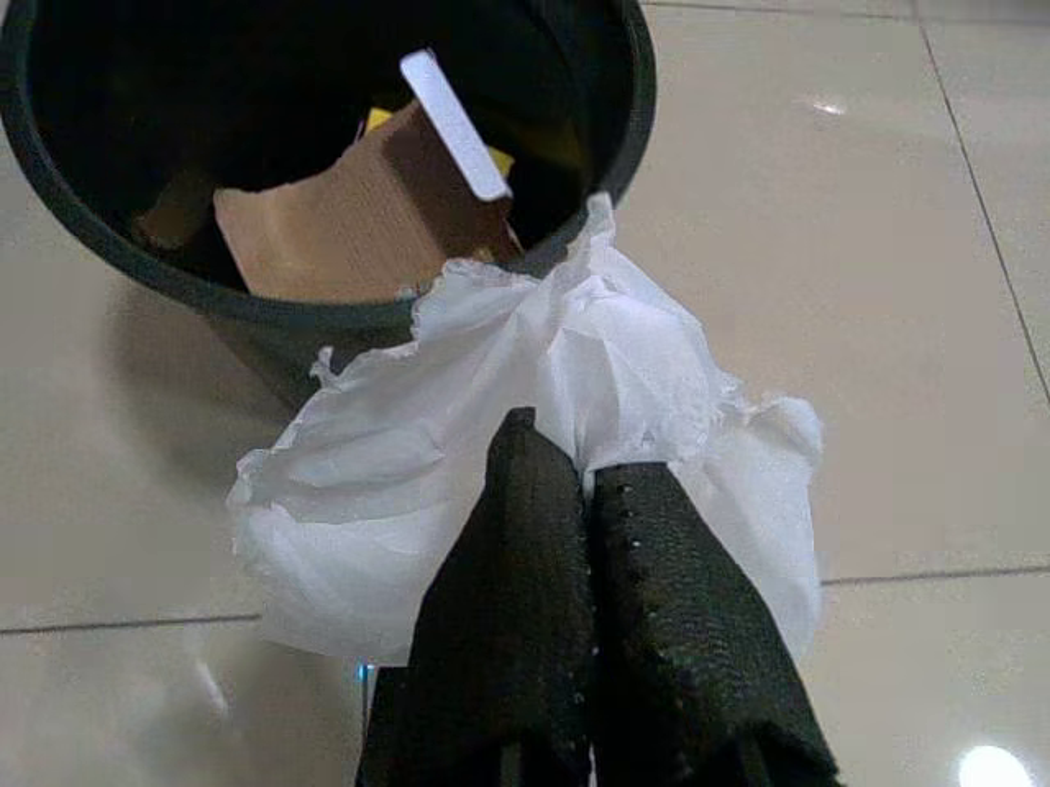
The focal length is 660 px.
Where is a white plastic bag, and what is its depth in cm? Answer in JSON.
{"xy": [351, 512], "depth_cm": 11.9}
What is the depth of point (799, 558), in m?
0.110
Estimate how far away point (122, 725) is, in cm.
39.4
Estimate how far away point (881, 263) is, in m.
0.563
